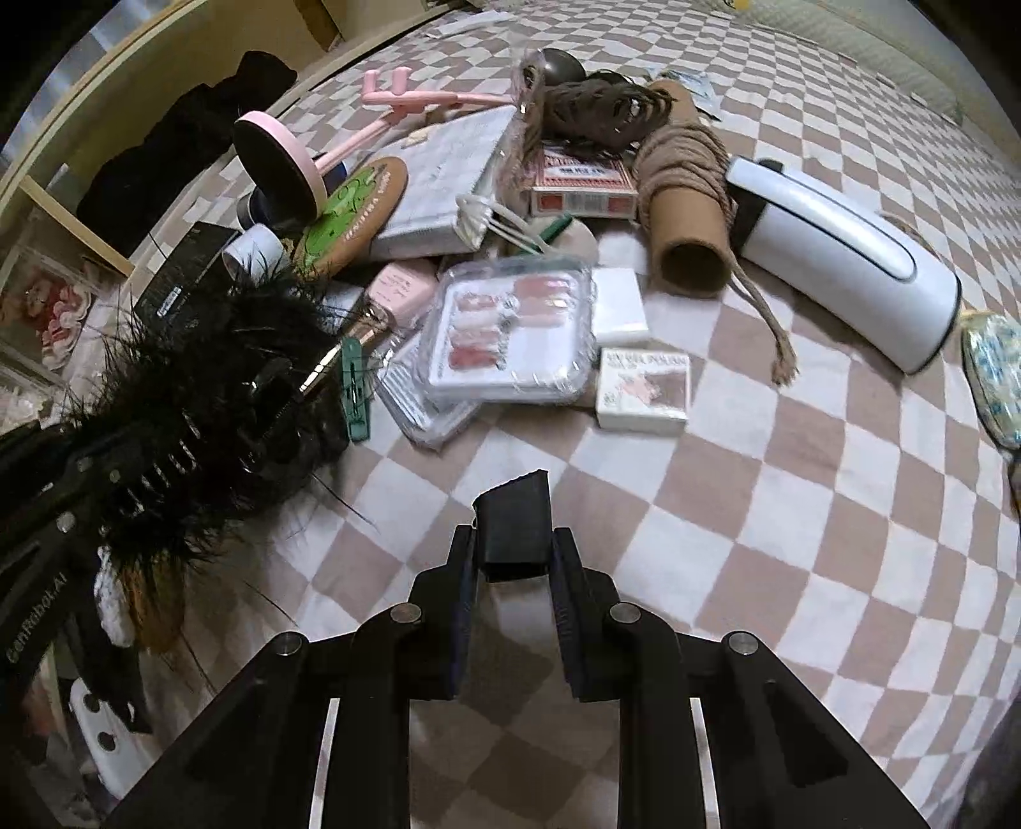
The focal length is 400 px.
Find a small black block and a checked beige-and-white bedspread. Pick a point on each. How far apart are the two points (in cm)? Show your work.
Small black block: at (514, 525), depth ~ 10.9 cm
Checked beige-and-white bedspread: at (797, 542), depth ~ 13.0 cm
Offset across the image ~ 11.9 cm
Depth offset = 13.0 - 10.9 = 2.1 cm
Total distance = sqrt(offset across the image**2 + depth offset**2) = sqrt(11.9**2 + 2.1**2) = 12.1 cm
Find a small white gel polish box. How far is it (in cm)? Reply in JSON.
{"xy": [643, 391], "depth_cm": 15.4}
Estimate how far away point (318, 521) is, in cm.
18.0
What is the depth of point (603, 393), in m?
0.159
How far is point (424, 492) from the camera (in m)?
0.176
